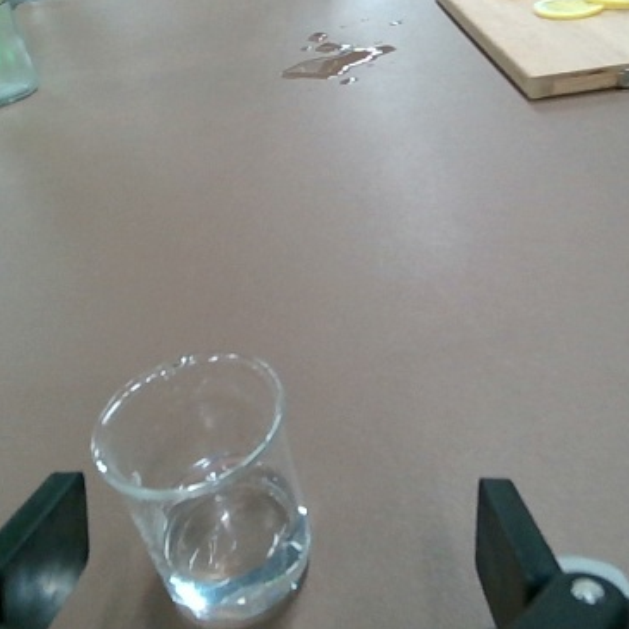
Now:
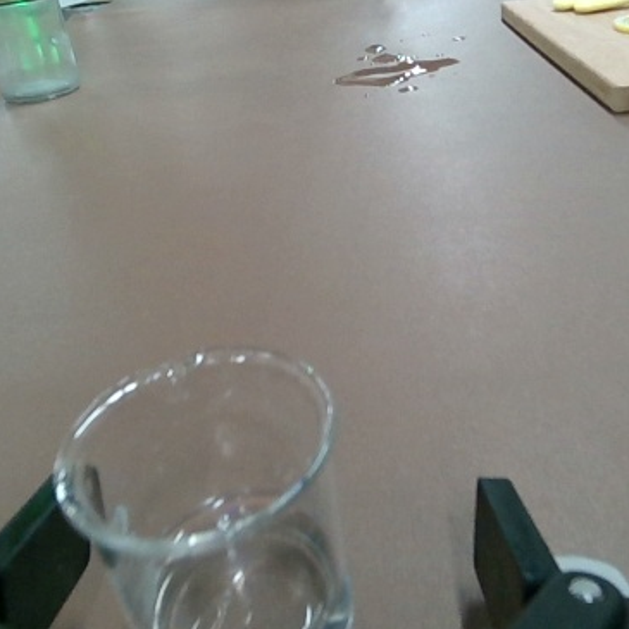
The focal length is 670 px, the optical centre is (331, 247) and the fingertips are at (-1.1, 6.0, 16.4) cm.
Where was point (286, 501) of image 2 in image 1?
[254, 457]
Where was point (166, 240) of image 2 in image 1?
[139, 245]
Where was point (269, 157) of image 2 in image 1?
[225, 157]
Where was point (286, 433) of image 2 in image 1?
[251, 409]
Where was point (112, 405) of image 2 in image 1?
[125, 400]
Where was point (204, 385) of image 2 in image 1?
[188, 379]
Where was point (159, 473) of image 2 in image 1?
[161, 445]
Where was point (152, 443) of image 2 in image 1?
[154, 424]
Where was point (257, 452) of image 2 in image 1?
[231, 424]
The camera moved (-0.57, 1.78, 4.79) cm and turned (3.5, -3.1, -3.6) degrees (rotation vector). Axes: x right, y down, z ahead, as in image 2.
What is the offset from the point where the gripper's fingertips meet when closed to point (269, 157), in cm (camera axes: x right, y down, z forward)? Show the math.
Match in image 1: (225, 157)
Lens distortion: small
With the camera's turn undone = (225, 157) rotated by (-3.5, 3.1, 3.6) degrees = (267, 194)
Parallax in y = 194 - 157 = 37 px
Pixels from centre = 194 - 247 = -53 px
Depth = (focal length * move down - pixels from centre * move ahead) / parallax = (670 * 1.78 - (-53) * 4.79) / 37 = (1192.6 - (-253.87)) / 37 = 1446.47 / 37 = 39.1 cm
Right of the camera = (x - centre x) * depth / focal length = (269 - 331) * 39.1 / 670 = -3.6 cm
Down from the camera = (y - centre y) * depth / focal length = (157 - 247) * 39.1 / 670 = -5.3 cm
Offset = (right, down, depth) - fingertips = (-3.6, -5.3, 39.1) - (-1.1, 6.0, 16.4) = (-2.5, -11.3, 22.7) cm
Is that point where the fingertips would close? no
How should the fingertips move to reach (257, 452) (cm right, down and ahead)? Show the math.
Match in image 1: (231, 424)
Lens distortion: small, but the parallax is too slight for a reliable depth
Depth by eye ~ 17.3 cm
Right of the camera = (x - centre x) * depth / focal length = (257 - 331) * 17.3 / 670 = -1.9 cm
Down from the camera = (y - centre y) * depth / focal length = (452 - 247) * 17.3 / 670 = 5.3 cm
Offset = (right, down, depth) - fingertips = (-1.9, 5.3, 17.3) - (-1.1, 6.0, 16.4) = (-0.8, -0.7, 0.9) cm
Is that point where the fingertips would close? maybe
